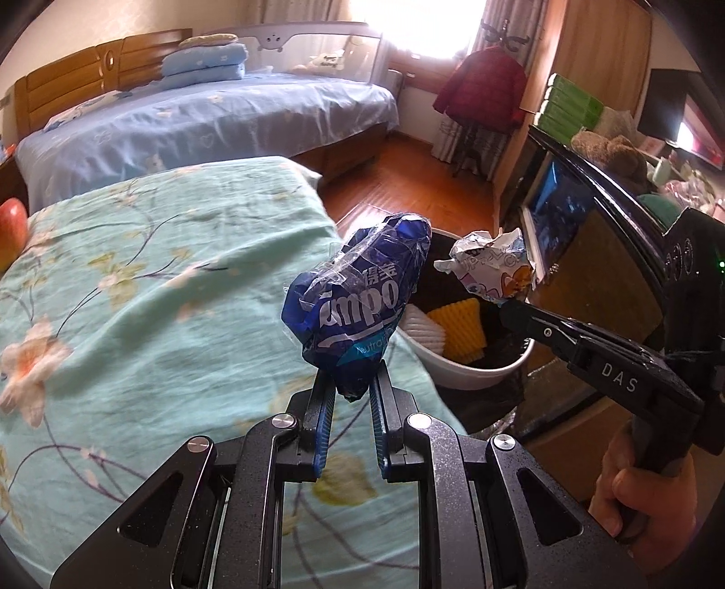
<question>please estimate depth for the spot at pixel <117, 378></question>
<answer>About 127 mm.</answer>
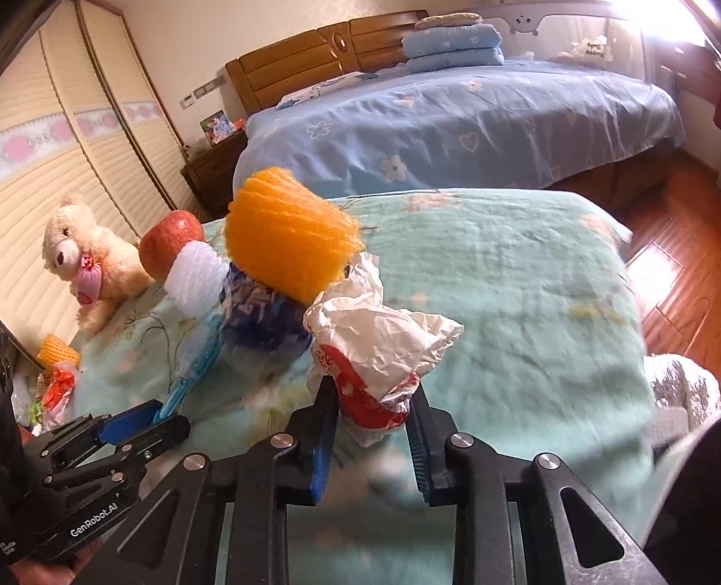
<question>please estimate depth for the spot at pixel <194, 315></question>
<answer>About 221 mm.</answer>
